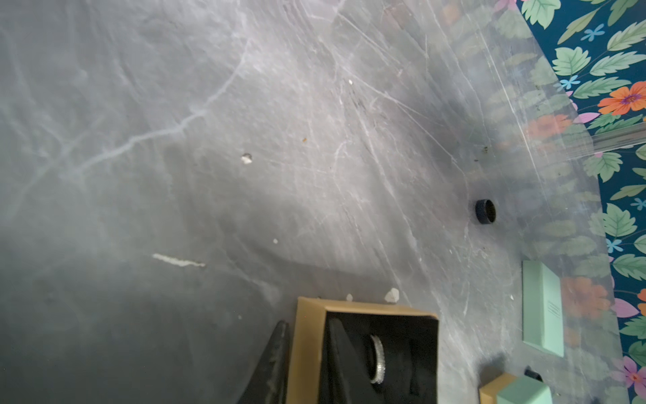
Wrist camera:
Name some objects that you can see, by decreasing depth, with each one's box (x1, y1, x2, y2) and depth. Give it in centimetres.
1. mint green box: [522, 261, 564, 357]; 21.9 cm
2. small black object: [475, 199, 496, 224]; 21.3 cm

